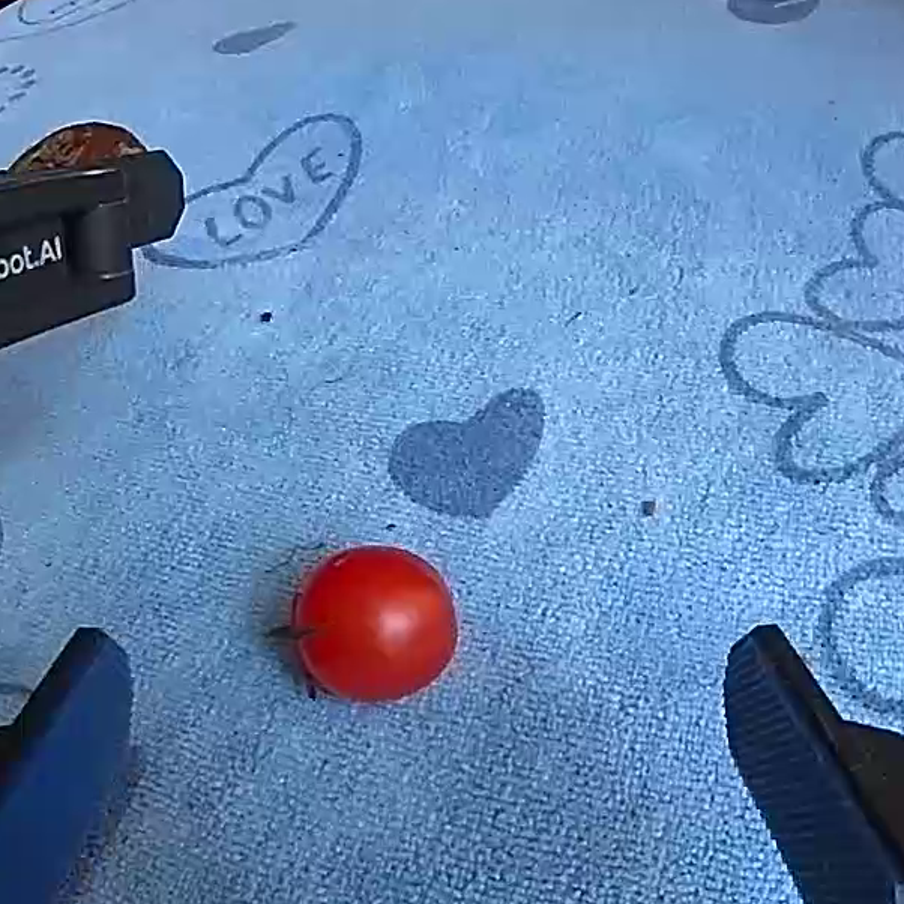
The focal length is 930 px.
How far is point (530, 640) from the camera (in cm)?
16.2
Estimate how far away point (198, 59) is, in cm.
36.2
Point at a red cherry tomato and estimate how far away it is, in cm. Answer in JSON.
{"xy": [374, 622], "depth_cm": 14.7}
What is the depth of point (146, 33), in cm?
39.5
